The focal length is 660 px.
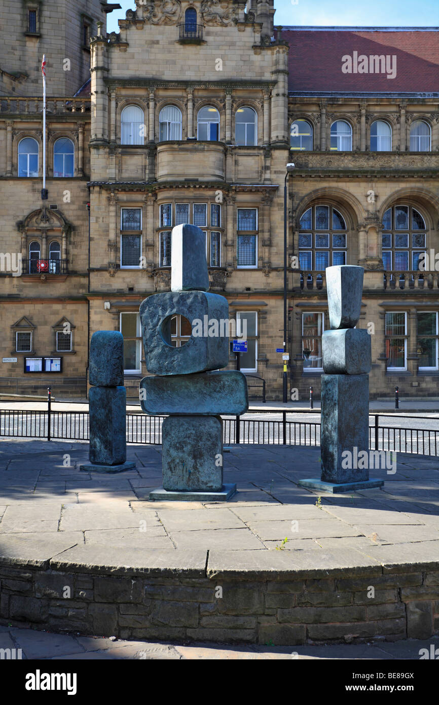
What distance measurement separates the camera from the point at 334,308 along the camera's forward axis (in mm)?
8531

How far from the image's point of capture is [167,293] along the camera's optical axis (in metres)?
7.83

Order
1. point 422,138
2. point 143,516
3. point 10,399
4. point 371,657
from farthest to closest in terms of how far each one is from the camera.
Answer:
point 422,138 → point 10,399 → point 143,516 → point 371,657

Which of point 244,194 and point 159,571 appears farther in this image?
point 244,194

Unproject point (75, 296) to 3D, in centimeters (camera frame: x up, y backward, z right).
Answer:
(271, -3184, -696)

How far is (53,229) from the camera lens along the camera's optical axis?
32000mm

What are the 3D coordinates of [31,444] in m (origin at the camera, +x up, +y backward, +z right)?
(-1.96, -14.02, -4.02)

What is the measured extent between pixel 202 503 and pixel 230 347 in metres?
21.7

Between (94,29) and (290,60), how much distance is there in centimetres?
1237

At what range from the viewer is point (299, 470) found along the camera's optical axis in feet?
31.7

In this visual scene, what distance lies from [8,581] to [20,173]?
3003cm

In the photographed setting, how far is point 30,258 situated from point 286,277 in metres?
12.8

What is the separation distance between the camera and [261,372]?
29734 mm

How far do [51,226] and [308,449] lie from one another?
23642mm

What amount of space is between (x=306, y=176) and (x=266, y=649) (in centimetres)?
2835

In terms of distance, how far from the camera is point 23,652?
463 cm

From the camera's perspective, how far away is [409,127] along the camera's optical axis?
104ft

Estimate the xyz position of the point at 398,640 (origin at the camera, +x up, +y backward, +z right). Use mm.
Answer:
(-2166, -4941, 1347)

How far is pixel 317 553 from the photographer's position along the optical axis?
523cm

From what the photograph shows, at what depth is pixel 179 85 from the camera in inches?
1169

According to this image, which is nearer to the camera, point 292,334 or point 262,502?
point 262,502

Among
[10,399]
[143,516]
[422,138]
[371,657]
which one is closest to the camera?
[371,657]
